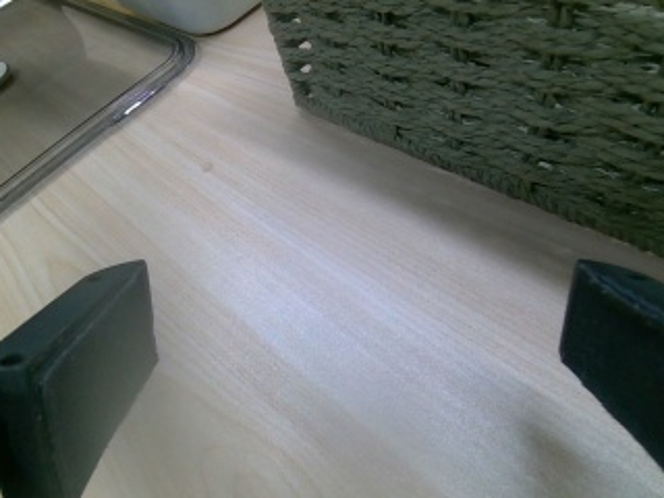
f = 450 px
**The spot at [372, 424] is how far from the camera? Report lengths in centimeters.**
Estimated at 12.8 centimeters.

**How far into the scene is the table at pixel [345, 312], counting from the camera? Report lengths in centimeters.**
It's about 15.0 centimeters away.

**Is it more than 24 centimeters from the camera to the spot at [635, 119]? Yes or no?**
No.

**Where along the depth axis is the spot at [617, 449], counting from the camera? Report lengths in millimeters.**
Maybe 112 millimeters.

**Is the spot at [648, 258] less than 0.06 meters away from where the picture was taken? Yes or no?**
No.

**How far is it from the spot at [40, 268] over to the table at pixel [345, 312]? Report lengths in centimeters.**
That's roughly 14.3 centimeters.

